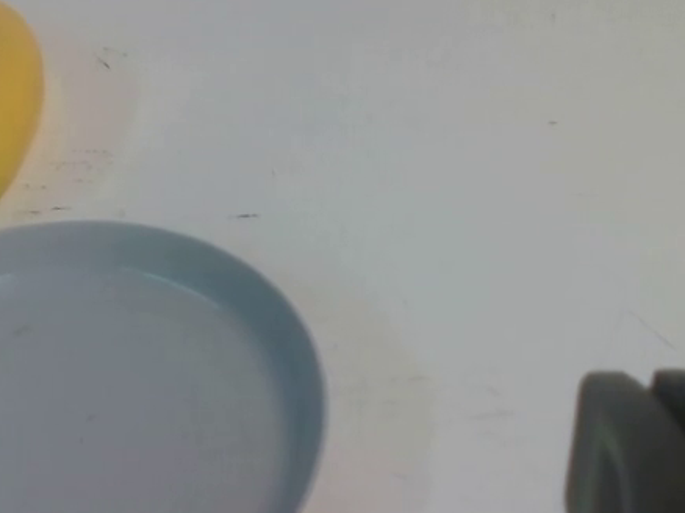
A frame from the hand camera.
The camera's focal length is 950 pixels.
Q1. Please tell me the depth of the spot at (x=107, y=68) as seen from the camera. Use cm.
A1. 43.7

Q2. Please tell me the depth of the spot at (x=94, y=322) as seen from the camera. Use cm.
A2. 30.8

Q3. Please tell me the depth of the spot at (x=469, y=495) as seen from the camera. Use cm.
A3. 25.4

